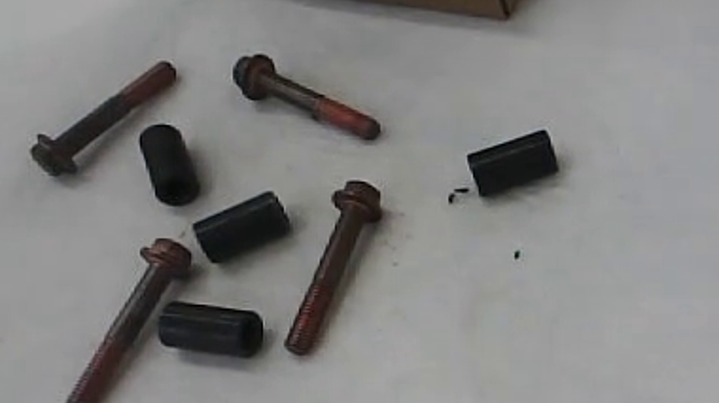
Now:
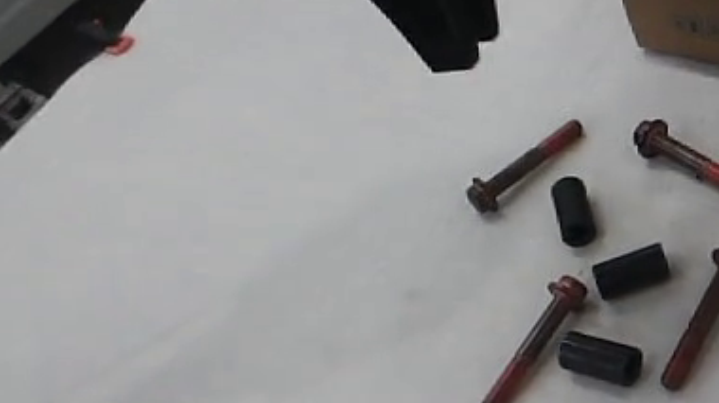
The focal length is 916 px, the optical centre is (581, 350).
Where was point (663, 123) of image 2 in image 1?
[266, 59]
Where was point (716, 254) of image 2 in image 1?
[337, 198]
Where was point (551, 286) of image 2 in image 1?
[144, 253]
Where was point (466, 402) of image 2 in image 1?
[47, 401]
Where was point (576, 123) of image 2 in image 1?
[166, 65]
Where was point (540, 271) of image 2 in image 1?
[130, 237]
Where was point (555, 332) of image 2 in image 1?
[155, 305]
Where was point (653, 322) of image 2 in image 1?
[272, 281]
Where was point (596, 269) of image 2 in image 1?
[198, 228]
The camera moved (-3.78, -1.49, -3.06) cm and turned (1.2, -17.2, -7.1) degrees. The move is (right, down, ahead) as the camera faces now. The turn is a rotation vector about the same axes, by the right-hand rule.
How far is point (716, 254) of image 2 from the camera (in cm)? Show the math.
In image 1: (337, 198)
Lens distortion: small
Corrected for the turn = (337, 198) rotated by (-1.2, 17.2, 7.1) degrees = (636, 211)
Disparity in x = 636 - 716 = -80 px
Pixels from centre = 636 - 581 = 55 px
Depth = (focal length * move right - pixels from centre * move ahead) / disparity = (916 * (-3.78) - 55 * (-3.06)) / (-80) = (-3462.48 - (-168.3)) / (-80) = -3294.18 / (-80) = 41.2 cm
